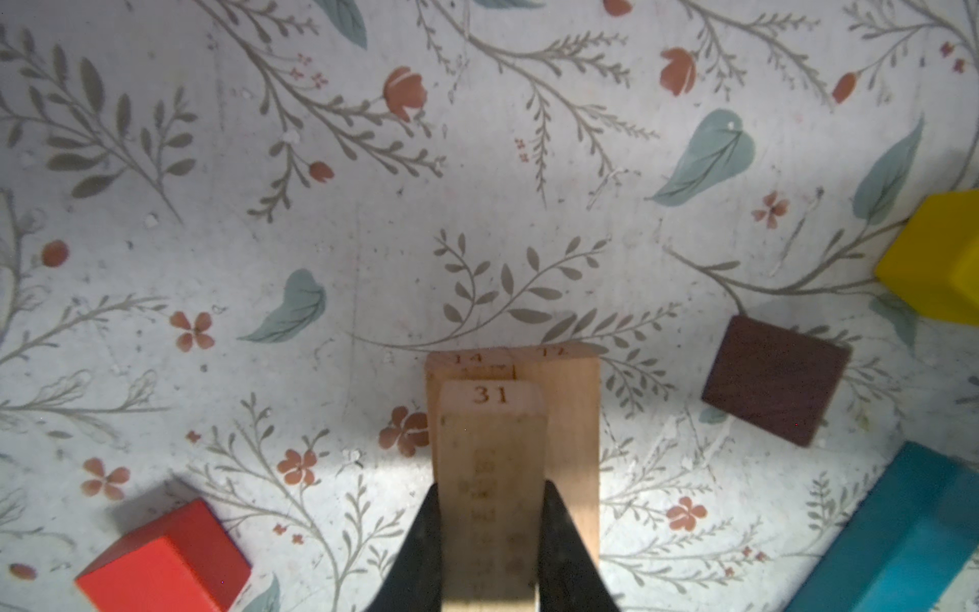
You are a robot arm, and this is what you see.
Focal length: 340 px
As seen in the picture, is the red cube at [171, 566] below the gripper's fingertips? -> yes
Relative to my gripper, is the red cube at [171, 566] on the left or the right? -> left
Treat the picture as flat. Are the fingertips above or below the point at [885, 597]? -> above
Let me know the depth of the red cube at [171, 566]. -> about 3.8 inches
